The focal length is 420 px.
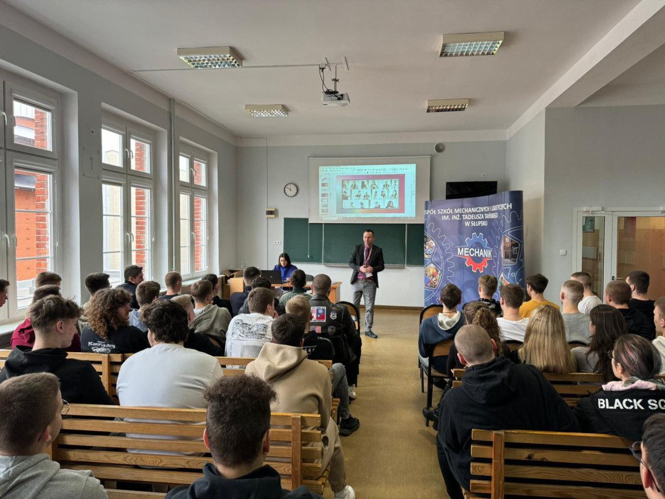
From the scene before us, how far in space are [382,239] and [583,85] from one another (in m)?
4.41

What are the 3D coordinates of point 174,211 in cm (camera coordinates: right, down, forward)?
(-249, -60, 668)

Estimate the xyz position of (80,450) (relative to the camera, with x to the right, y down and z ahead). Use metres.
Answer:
(-1.06, 0.85, 1.79)

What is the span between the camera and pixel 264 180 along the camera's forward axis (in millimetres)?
9070

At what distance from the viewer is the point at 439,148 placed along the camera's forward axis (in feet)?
27.5

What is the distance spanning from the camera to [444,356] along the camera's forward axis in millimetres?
3480

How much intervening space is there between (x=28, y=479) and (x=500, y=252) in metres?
6.38

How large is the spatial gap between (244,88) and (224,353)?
4.10m

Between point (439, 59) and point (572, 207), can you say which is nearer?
point (439, 59)

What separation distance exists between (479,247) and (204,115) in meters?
5.27

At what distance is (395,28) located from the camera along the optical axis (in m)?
4.06

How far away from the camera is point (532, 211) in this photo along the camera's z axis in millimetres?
6719

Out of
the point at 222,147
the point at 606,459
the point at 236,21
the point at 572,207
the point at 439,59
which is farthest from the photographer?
the point at 222,147

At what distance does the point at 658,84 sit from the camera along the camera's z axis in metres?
5.48

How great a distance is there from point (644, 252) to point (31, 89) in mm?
7772

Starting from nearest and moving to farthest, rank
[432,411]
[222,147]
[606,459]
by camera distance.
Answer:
[606,459] → [432,411] → [222,147]

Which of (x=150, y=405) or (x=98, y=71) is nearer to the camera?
(x=150, y=405)

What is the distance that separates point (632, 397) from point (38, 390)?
2.02 m

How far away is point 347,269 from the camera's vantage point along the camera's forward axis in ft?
28.8

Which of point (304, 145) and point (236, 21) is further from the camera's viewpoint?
point (304, 145)

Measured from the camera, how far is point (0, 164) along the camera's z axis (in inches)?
154

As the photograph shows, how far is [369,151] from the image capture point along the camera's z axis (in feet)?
28.3

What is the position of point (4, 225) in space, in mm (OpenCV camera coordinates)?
(-3075, -222, 3975)
